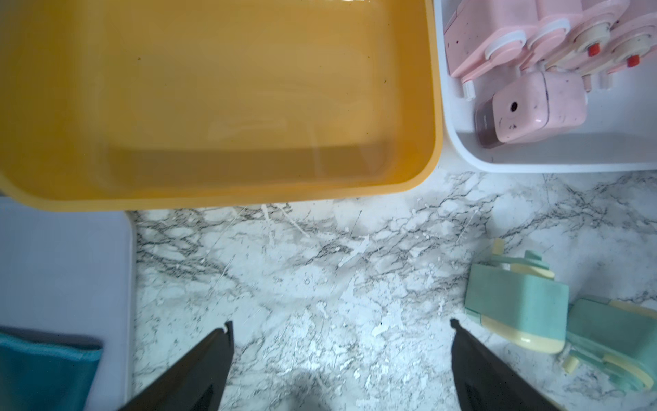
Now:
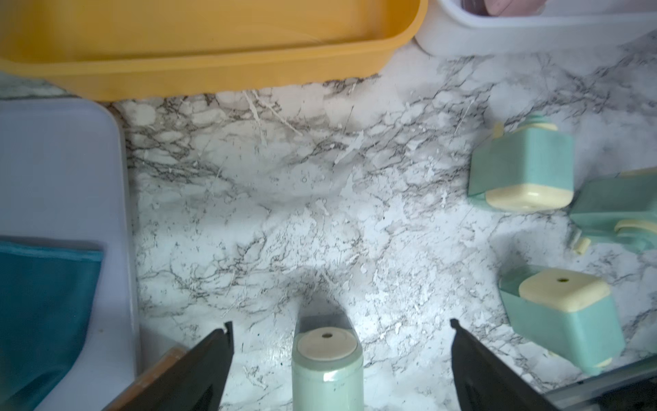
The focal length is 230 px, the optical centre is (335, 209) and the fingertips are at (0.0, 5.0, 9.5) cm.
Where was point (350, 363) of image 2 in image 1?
out of view
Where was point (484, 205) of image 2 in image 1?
[478, 319]
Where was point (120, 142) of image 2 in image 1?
[132, 242]
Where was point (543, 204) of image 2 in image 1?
[535, 348]
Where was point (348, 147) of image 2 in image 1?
[353, 251]
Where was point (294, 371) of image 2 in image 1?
out of view
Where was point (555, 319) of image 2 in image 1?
out of view
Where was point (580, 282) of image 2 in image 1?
out of view
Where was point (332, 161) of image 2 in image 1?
[336, 264]
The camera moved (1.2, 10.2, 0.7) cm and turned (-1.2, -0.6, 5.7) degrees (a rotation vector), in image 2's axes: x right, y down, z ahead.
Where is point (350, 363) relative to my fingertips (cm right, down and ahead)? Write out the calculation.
Match in image 1: out of view, so can't triangulate
Depth ~ 15.8 cm
Right of the camera ~ 1.0 cm
Down from the camera ~ 9.9 cm
Offset = (right, down, depth) - fingertips = (1.0, 9.9, 15.8) - (0.0, 5.0, 9.5) = (1.0, 4.9, 6.3) cm
Between the fingers? no
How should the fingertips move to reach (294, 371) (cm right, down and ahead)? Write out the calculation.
Match in image 1: out of view, so can't triangulate
Depth ~ 16.6 cm
Right of the camera ~ -3.0 cm
Down from the camera ~ 11.0 cm
Offset = (right, down, depth) - fingertips = (-3.0, 11.0, 16.6) - (0.0, 5.0, 9.5) = (-3.0, 6.0, 7.1) cm
Between the fingers? no
